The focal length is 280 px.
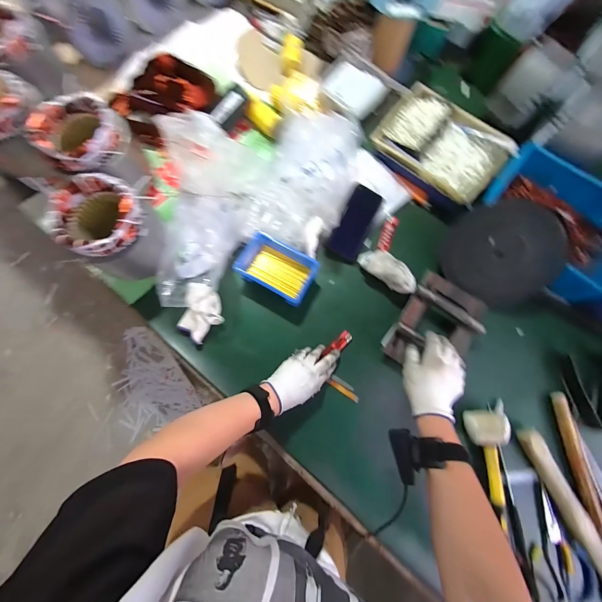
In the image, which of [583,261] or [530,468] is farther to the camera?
[583,261]

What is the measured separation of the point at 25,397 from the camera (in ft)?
4.431

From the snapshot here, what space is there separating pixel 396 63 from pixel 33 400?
1975 mm

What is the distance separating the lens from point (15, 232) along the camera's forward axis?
155.3 centimetres

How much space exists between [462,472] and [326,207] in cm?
50.3

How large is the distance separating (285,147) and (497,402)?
70.1 centimetres

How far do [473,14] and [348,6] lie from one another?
0.987 feet

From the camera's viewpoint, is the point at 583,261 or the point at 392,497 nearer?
the point at 392,497

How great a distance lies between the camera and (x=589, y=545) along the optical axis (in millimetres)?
520

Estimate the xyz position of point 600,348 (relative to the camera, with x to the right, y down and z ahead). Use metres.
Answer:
(0.627, 0.099, 0.593)

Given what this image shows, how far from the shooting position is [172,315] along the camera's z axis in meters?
0.582

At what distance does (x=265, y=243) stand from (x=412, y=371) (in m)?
0.380

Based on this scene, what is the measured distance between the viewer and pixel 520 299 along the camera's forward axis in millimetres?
579

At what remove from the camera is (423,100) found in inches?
24.38

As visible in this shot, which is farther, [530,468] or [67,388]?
[67,388]

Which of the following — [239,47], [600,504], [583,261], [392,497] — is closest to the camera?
[392,497]

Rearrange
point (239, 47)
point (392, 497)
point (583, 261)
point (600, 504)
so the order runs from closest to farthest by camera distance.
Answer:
point (392, 497) < point (600, 504) < point (583, 261) < point (239, 47)

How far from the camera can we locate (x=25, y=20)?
58.9 centimetres

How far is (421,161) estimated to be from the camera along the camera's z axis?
62.9 cm

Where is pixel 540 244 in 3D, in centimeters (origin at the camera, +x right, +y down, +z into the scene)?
(43.5, -10.3, 51.5)

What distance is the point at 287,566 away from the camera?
0.808 feet

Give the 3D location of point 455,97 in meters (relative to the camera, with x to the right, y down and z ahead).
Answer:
(0.448, -0.590, 0.822)

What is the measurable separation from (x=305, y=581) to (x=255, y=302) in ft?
1.459
